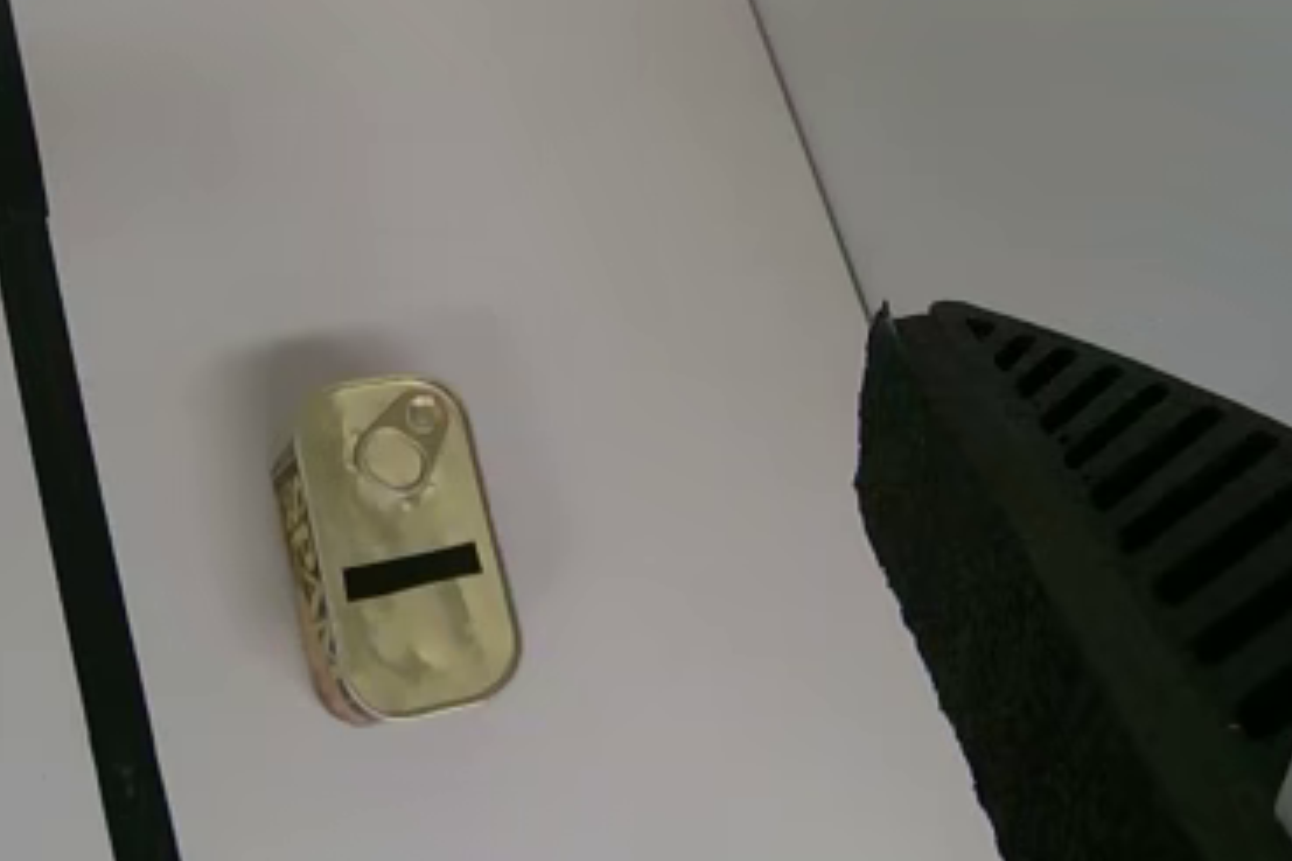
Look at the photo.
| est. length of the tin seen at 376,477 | 0.099 metres. |
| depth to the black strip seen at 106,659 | 0.413 metres. |
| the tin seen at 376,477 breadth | 0.063 metres. |
